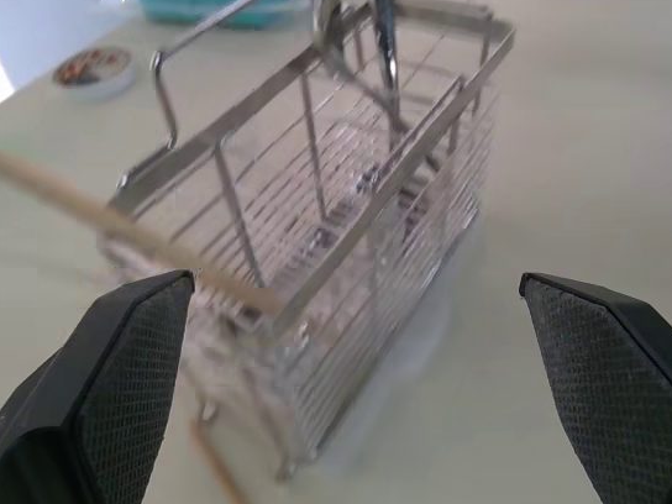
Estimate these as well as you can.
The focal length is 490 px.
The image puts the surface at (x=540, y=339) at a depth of 101 millimeters.
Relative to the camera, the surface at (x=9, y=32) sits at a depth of 733 millimeters.
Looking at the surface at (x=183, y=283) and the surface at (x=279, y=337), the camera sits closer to the surface at (x=183, y=283).
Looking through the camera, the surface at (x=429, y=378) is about 262 millimeters away.
